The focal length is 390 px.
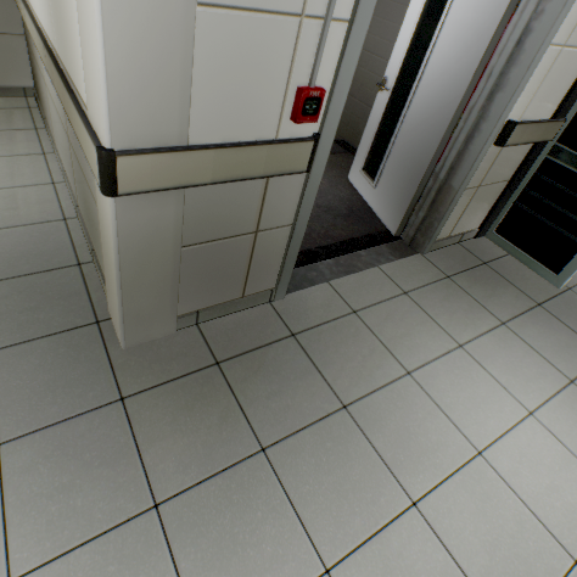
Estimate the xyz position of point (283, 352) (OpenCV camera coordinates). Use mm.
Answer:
(-40, 354, 2288)

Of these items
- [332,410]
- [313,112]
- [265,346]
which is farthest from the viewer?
[265,346]

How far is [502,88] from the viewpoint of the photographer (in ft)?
7.99

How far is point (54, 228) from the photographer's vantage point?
256 cm

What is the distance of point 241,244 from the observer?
2.03m

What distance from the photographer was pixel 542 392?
2538 mm

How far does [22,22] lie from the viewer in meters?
3.37

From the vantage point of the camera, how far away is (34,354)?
1918 millimetres

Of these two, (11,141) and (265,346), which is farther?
(11,141)

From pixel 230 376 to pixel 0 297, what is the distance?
4.47 ft

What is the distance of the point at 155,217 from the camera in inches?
62.0

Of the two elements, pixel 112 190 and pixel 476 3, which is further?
pixel 476 3

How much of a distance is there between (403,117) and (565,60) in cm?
106

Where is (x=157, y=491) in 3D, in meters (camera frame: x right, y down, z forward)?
(-0.54, 0.82, 1.66)

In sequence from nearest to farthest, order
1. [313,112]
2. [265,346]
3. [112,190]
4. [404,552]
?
1. [112,190]
2. [313,112]
3. [404,552]
4. [265,346]

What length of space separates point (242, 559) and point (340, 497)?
481 millimetres

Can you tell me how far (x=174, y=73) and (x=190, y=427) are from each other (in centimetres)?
151

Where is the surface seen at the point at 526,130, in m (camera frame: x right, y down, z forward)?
(1.66, -1.12, 2.75)

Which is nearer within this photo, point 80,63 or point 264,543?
point 80,63

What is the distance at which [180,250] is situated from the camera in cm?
178

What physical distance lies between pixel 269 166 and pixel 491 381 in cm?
188

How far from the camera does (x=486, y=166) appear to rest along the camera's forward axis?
2904mm

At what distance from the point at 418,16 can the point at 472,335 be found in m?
2.40
